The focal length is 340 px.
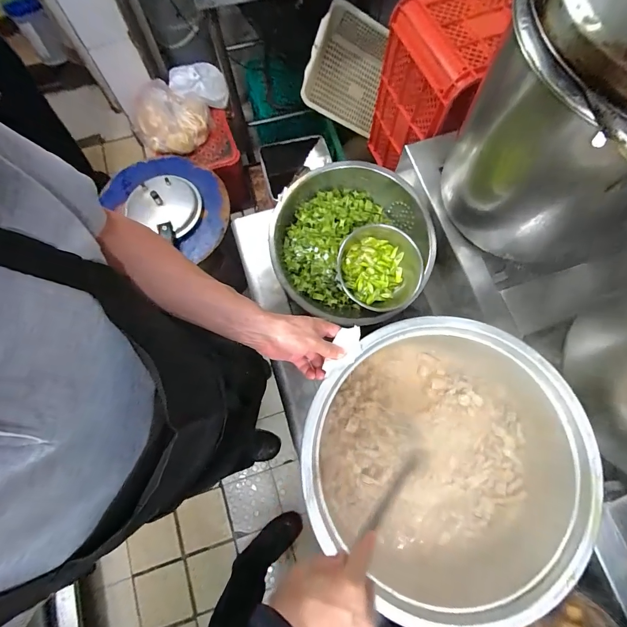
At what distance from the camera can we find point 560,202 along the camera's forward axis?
58.3 centimetres

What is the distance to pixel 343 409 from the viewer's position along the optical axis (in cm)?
62.7

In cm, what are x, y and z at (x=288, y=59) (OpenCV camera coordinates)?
(-10.7, -110.3, 149.8)

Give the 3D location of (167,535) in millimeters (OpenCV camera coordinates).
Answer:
(-558, 847, 1313)

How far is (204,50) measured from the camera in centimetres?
157.7

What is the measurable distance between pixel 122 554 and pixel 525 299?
1.53 meters

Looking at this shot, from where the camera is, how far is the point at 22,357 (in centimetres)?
21.6

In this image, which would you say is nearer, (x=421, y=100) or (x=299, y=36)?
(x=421, y=100)

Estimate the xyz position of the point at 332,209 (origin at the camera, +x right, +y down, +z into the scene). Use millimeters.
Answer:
(40, -217, 721)

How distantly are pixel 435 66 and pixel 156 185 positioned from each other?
3.042 ft

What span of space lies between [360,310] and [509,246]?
1.050ft

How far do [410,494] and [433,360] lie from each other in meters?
0.26

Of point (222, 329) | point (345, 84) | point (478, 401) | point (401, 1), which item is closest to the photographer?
point (222, 329)

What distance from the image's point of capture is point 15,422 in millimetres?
203

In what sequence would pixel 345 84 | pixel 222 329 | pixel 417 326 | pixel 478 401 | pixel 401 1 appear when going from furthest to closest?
pixel 345 84, pixel 401 1, pixel 478 401, pixel 417 326, pixel 222 329

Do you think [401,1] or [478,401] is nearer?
[478,401]

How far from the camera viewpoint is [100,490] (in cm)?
26.5

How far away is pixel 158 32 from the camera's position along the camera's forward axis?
1589 millimetres

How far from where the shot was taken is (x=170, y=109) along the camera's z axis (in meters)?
1.36

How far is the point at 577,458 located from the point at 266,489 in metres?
1.14

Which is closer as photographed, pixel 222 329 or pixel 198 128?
pixel 222 329

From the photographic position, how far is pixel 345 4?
1128 millimetres

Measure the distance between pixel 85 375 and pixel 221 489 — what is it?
131.5cm
